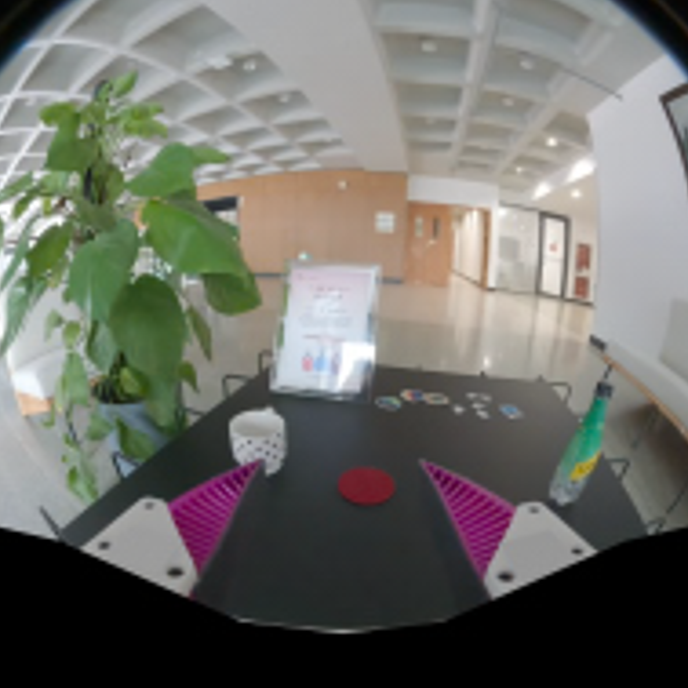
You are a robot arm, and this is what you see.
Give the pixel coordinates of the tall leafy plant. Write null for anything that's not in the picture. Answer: (118, 267)
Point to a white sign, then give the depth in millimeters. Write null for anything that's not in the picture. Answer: (329, 322), 766 millimetres
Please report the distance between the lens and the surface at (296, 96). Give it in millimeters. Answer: 3664 millimetres
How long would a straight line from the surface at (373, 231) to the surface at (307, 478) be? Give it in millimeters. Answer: 7506 millimetres
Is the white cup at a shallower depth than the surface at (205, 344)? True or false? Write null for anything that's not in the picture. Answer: true
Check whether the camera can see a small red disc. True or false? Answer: true
